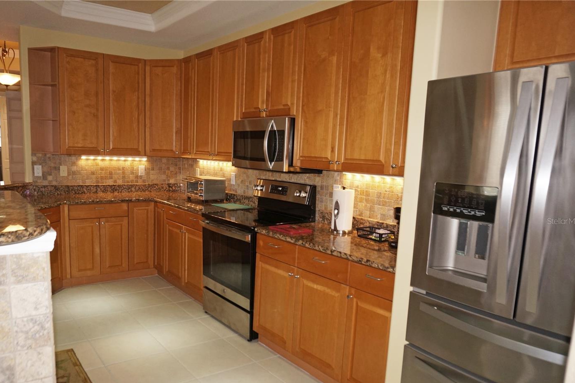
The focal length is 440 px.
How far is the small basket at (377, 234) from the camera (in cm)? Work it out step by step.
Edge pixels: (355, 230), (393, 237)
Actual span ≈ 25.7 cm
Span in the image = √((393 - 355)² + (237 - 230)²) = 39 px
Depth = focal length × actual span / span in the image = 440 × 25.7 / 39 = 289.9 cm
